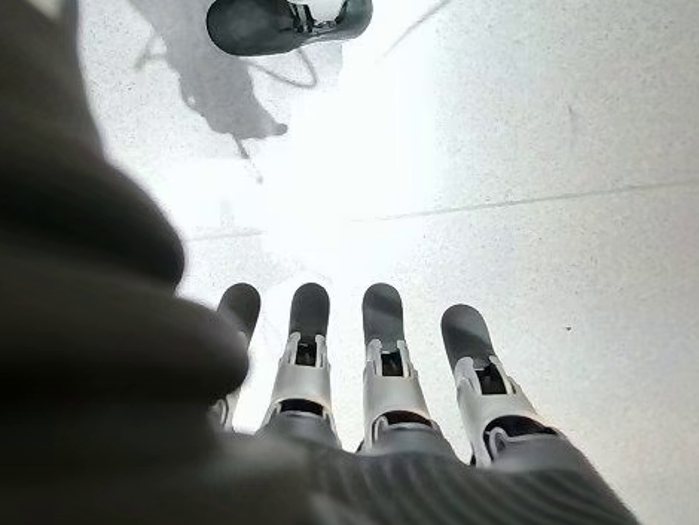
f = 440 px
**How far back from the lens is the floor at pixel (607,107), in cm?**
55.6

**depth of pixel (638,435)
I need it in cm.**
65.8

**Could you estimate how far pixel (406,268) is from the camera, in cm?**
59.3

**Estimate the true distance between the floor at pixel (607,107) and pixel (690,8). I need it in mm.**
128

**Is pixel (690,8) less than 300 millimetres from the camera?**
no

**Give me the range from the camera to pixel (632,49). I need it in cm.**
54.3

